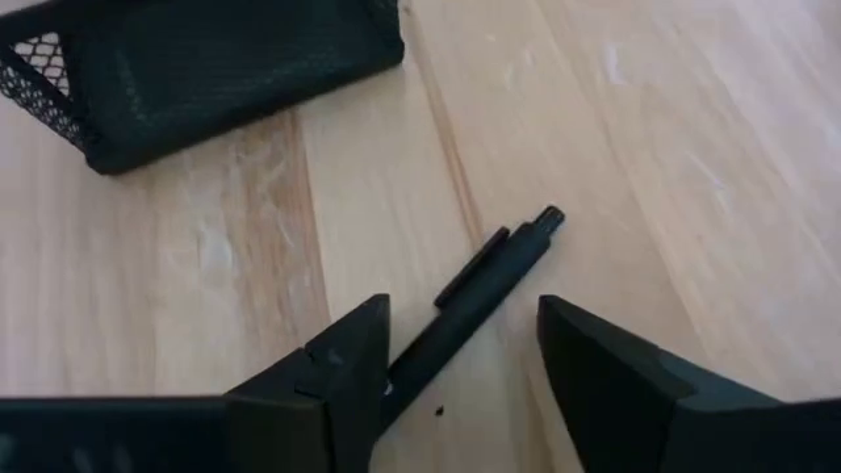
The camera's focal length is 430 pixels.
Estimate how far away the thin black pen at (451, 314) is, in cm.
11.2
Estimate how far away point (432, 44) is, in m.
0.150
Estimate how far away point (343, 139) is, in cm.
13.6
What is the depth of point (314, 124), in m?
0.138
